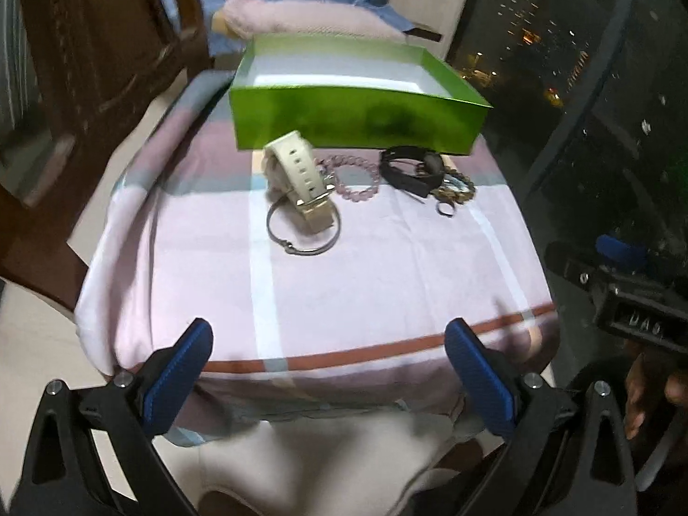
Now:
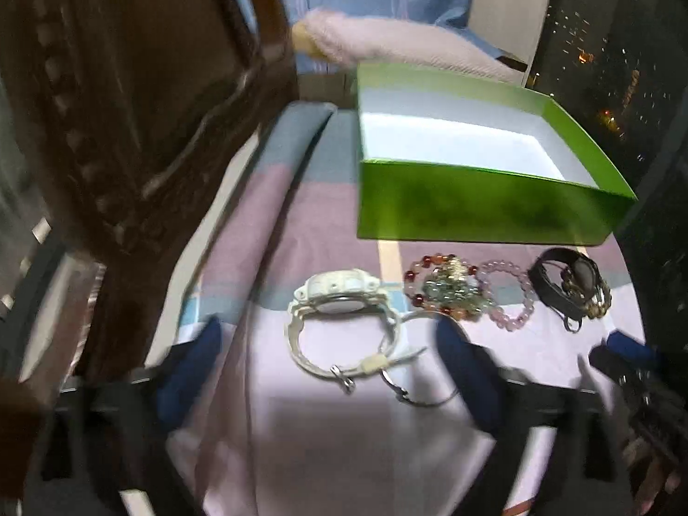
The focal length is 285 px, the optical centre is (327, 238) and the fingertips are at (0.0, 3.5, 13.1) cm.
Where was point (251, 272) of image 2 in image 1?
[158, 166]
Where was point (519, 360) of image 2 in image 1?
[364, 220]
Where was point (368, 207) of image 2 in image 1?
[240, 124]
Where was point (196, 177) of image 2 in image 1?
[129, 108]
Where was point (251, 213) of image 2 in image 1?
[162, 134]
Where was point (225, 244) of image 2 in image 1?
[144, 151]
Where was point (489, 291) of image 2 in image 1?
[337, 176]
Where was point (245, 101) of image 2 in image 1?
[164, 67]
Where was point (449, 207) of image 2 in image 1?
[311, 120]
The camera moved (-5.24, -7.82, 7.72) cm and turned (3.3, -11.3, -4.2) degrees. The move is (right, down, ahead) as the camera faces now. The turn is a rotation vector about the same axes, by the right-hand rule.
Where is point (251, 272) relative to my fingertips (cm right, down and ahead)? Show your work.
Same point in image 1: (158, 166)
Lens distortion: too large to triangulate
Depth ≈ 16.0 cm
Right of the camera ≈ -4.4 cm
Down from the camera ≈ 2.0 cm
From the fingertips = (right, down, depth) - fingertips = (-4.4, 2.0, 16.0) - (0.0, 3.5, 13.1) = (-4.4, -1.5, 2.9) cm
Between the fingers? no
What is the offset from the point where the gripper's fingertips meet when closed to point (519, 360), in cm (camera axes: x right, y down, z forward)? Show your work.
Same point in image 1: (364, 220)
Lens distortion: too large to triangulate
Depth ≈ 14.6 cm
Right of the camera ≈ 13.0 cm
Down from the camera ≈ 8.2 cm
From the fingertips = (right, down, depth) - fingertips = (13.0, 8.2, 14.6) - (0.0, 3.5, 13.1) = (13.0, 4.7, 1.5) cm
Between the fingers? no
